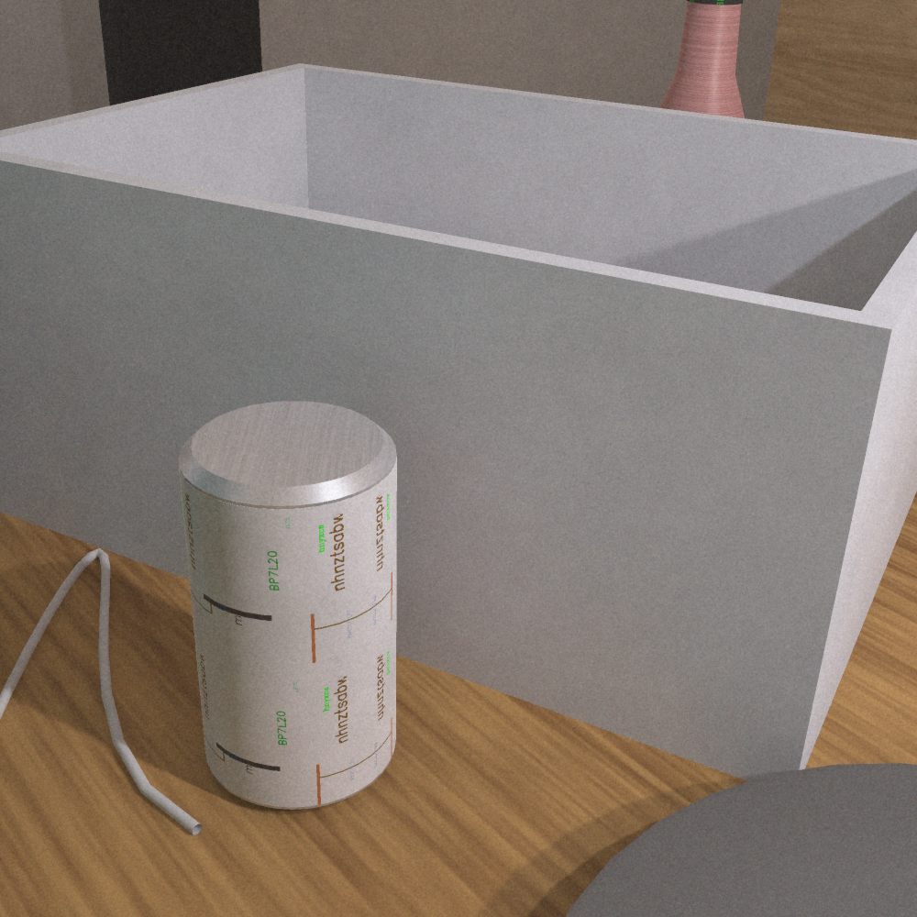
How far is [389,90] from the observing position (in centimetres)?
64.9

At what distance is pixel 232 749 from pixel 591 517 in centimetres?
14.0

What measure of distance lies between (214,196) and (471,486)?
13.9cm

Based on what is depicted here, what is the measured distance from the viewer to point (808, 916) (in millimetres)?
345

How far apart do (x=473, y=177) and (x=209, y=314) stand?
0.822 feet

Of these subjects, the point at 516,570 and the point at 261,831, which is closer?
the point at 261,831

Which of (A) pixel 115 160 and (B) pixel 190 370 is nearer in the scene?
(B) pixel 190 370

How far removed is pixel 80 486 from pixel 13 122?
9.126ft

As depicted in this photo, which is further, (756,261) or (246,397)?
(756,261)

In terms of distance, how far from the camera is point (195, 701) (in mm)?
435

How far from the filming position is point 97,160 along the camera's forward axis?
547 millimetres

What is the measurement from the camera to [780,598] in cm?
37.1

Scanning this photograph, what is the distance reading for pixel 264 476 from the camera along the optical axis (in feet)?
1.106

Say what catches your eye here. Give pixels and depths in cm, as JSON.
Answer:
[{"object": "can", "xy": [293, 599], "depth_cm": 34.5}]

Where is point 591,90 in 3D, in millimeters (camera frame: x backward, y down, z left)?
(-3563, -1118, -402)

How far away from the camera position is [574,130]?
60.7 centimetres

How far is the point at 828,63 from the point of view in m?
2.368

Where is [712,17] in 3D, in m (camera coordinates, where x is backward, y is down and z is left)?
(-0.621, -0.233, -0.135)
